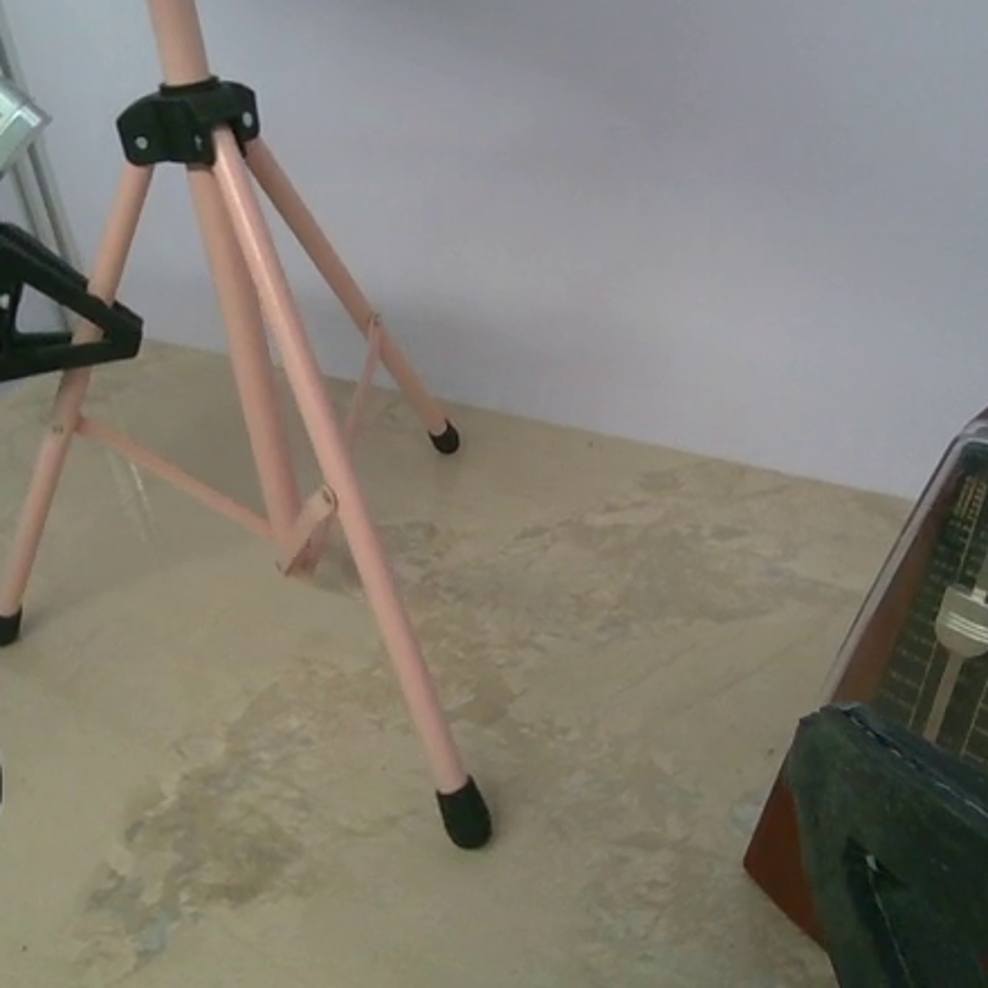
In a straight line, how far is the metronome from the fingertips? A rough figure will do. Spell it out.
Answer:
twenty-three centimetres
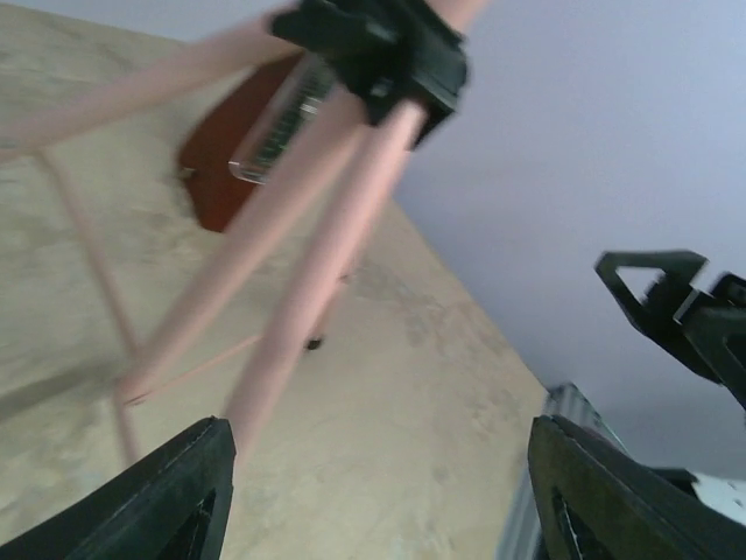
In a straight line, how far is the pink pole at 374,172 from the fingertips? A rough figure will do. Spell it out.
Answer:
seven centimetres
